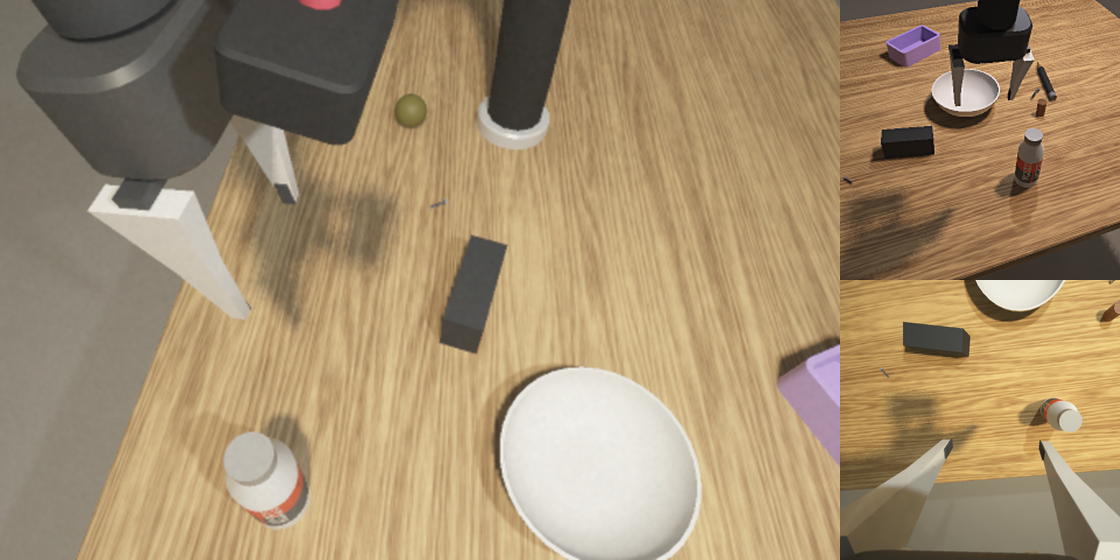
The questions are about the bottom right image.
(1) Fingertip proximity: the block at column 936, row 339 or the cylinder at column 1115, row 310? Answer in a sentence.
Solution: Looking at the block at column 936, row 339 and the cylinder at column 1115, row 310, the one closer to the robot's fingers is the block.
(2) Is the tool tip closer to the bolt at column 884, row 372 or the bottle at column 1061, row 414? Answer in a sentence.
Solution: Given the bolt at column 884, row 372 and the bottle at column 1061, row 414, the closer one to the gripper is the bottle.
